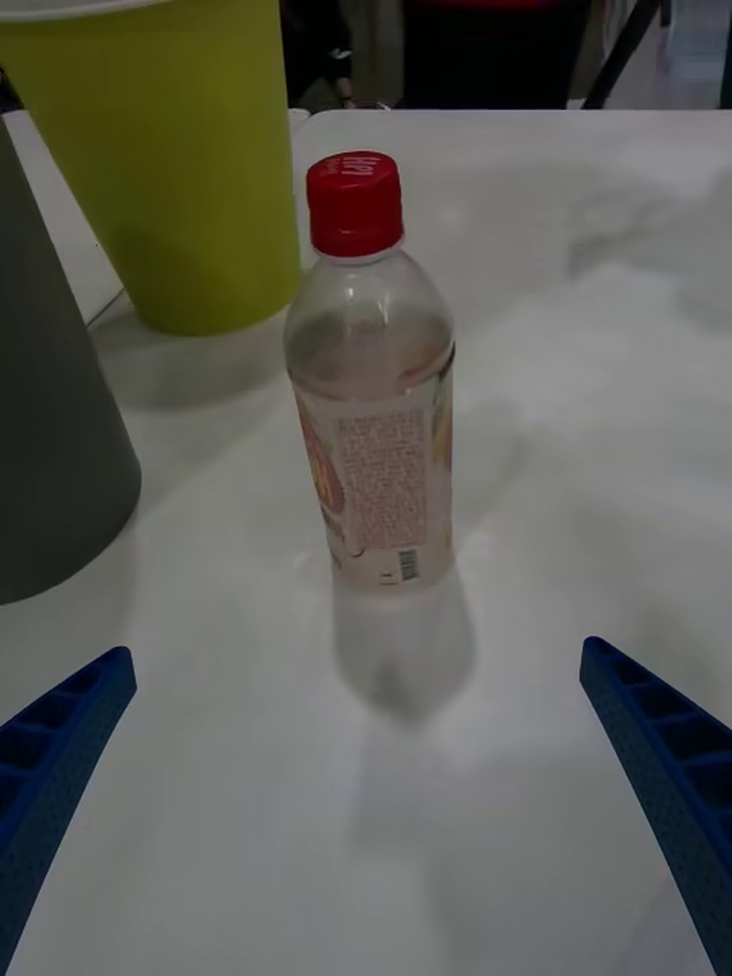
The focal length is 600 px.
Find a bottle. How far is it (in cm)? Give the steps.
Pixel: (375, 397)
Edge pixels: (288, 372), (452, 372)
Span in the image = 452 − 288 = 164 px
Actual span ≈ 6.3 cm
Distance = focal length × actual span / span in the image = 600 × 6.3 / 164 = 23.0 cm
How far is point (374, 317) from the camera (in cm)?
20.7
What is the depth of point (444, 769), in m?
0.264
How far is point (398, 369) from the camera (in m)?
0.214
